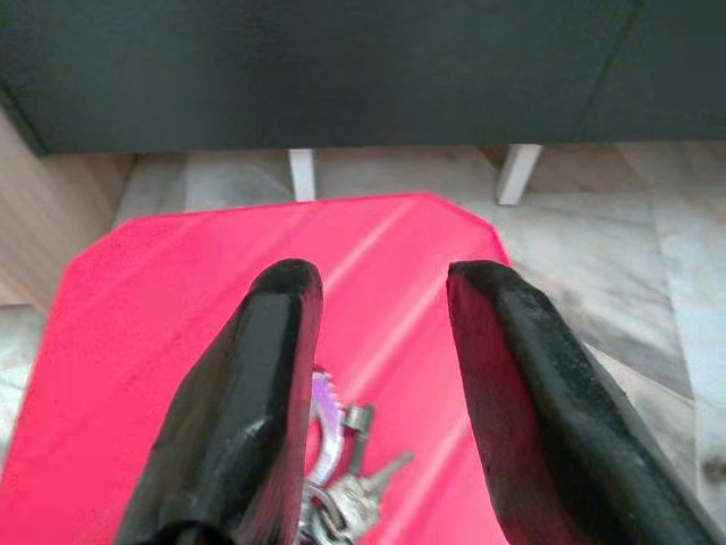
From where this photo was taken, how far away is the spot at column 39, row 281? No need to be exact. 63 cm.
What's the depth to the spot at column 413, row 505? No need to be exact. 18 cm.
Which is the more faraway one, the spot at column 140, row 411 or the spot at column 521, row 156? The spot at column 521, row 156.
Find the depth of the spot at column 573, row 286. No need to be exact. 79 cm.
